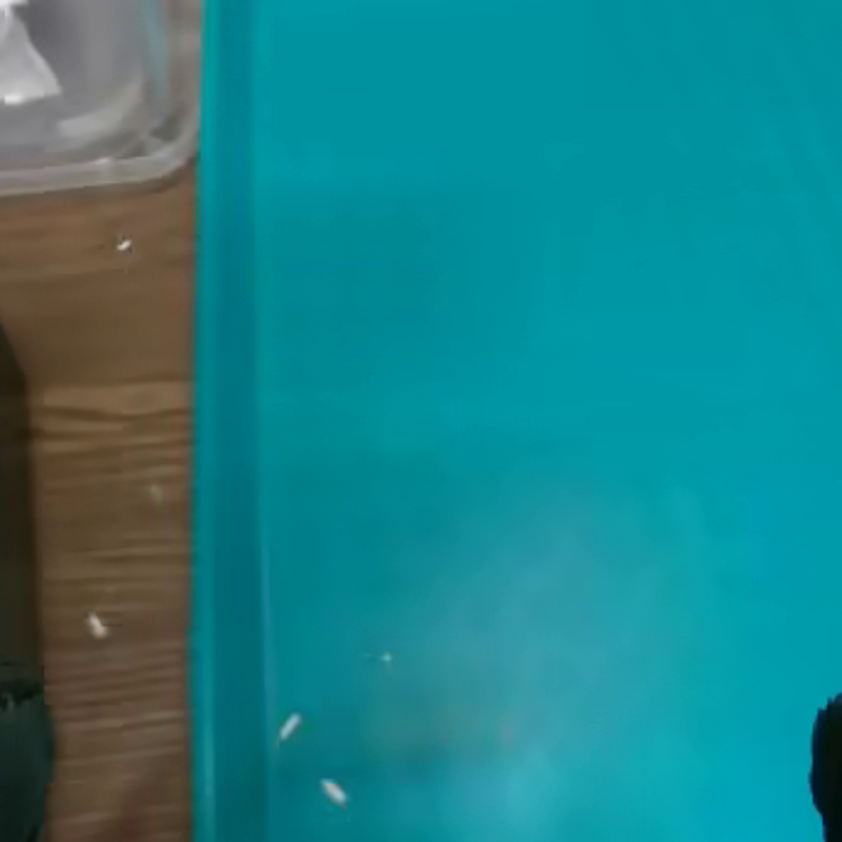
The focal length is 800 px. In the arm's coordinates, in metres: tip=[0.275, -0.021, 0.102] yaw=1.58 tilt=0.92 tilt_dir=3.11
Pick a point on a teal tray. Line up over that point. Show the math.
Teal tray: pixel (711, 432)
Where the gripper would land: (411, 784)
Error right in the picture ≈ 0.087 m
Error up in the picture ≈ 0.097 m
Picture right, in the arm's axes = (cos(yaw), sin(yaw)) = (cos(1.58), sin(1.58)) = (-0.009, 1.000)
Picture up, in the arm's axes = (-sin(yaw), cos(yaw)) = (-1.000, -0.009)
Move = error right × picture right + error up × picture up = 0.087 × (-0.009, 1.000) + 0.097 × (-1.000, -0.009) = (-0.098, 0.086) m
Target = tip + move = (0.275, -0.021) + (-0.098, 0.086) = (0.177, 0.065) m
Distance to move = √((-0.098)² + 0.086²) = 0.130 m
Lined up to begin with (within 0.02 m)? 0.130 ≥ 0.02, so no
